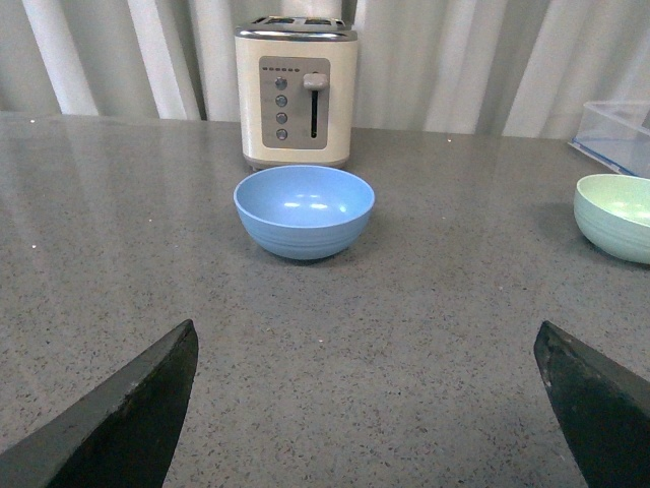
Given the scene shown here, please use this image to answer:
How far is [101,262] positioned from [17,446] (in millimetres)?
356

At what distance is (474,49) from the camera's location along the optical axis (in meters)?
0.697

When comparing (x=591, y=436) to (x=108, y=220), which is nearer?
(x=591, y=436)

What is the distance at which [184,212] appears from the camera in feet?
1.530

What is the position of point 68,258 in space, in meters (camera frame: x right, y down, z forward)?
(-0.243, 0.008, 0.382)

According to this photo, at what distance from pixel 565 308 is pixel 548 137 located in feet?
1.832

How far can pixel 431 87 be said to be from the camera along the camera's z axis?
0.746m

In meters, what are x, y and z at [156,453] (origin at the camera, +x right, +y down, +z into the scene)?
(-0.034, 0.041, 0.081)

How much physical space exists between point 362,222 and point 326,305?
0.082 m

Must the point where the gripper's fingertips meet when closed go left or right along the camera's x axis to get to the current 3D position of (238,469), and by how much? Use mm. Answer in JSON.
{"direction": "left", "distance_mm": 57}

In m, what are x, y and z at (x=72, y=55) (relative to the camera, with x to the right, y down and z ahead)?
(-0.458, -0.353, 0.730)

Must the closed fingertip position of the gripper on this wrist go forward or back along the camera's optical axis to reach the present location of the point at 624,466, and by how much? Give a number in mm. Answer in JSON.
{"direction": "back", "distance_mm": 27}

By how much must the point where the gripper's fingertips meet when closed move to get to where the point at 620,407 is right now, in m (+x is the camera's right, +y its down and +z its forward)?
(0.046, 0.008, -0.027)

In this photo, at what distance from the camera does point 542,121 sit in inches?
30.02

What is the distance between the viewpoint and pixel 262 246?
0.377 meters

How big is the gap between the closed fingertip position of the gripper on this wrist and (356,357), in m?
0.200

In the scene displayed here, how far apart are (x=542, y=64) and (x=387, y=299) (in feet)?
1.997

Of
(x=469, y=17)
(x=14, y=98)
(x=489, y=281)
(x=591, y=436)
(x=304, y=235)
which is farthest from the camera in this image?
(x=14, y=98)

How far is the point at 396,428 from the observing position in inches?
9.71

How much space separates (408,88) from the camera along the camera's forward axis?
76.0cm

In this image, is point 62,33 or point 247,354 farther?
point 62,33

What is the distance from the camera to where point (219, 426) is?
0.243 m

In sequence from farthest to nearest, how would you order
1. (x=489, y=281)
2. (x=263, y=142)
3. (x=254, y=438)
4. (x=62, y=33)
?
1. (x=62, y=33)
2. (x=263, y=142)
3. (x=489, y=281)
4. (x=254, y=438)

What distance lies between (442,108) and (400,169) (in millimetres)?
232

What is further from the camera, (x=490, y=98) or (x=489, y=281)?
(x=490, y=98)

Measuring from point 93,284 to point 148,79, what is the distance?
553mm

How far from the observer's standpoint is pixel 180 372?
0.089 m
